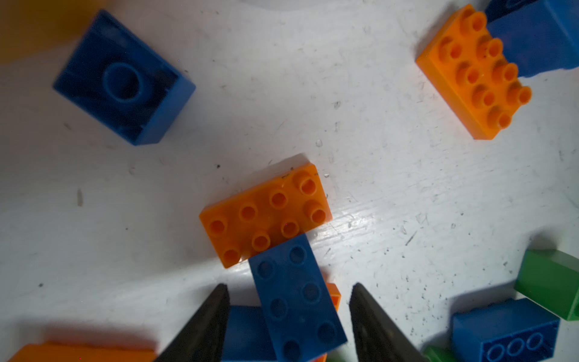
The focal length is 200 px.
Sweeping your eyes right to left across the picture, which one do you see second, the orange lego at (463,63) or the blue brick at (304,326)?
The blue brick.
Sharing only one half of the picture, left or right, which half would mostly show the orange lego at (463,63)?
Right.
Were the photo printed and hung upside down on a wall, which of the orange lego at (463,63) or the blue brick at (304,326) would be seen nearer the floor?
The orange lego.
